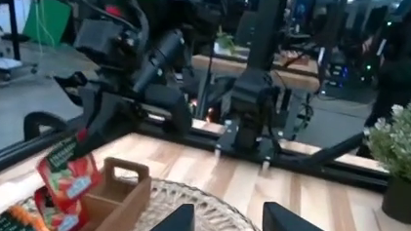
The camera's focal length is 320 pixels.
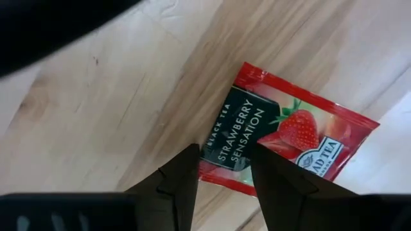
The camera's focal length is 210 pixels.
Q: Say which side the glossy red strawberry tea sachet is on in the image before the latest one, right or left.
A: left
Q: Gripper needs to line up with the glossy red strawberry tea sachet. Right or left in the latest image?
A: right
